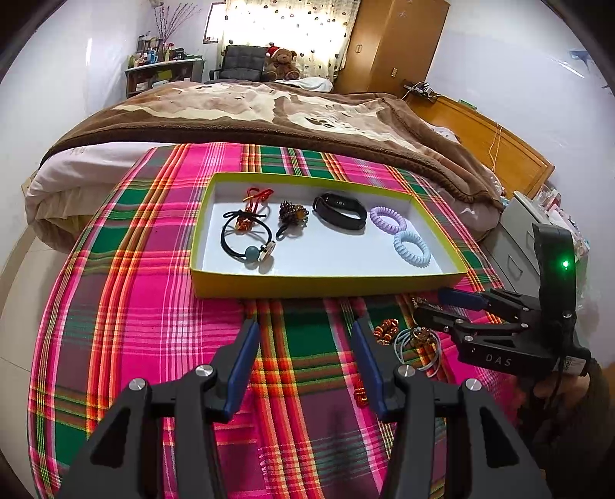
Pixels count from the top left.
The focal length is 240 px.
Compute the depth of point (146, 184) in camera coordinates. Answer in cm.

25.4 centimetres

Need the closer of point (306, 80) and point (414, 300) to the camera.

point (414, 300)

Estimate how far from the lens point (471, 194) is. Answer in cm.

67.6 centimetres

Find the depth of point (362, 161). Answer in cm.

43.4 centimetres

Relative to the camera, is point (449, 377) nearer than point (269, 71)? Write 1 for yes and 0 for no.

1

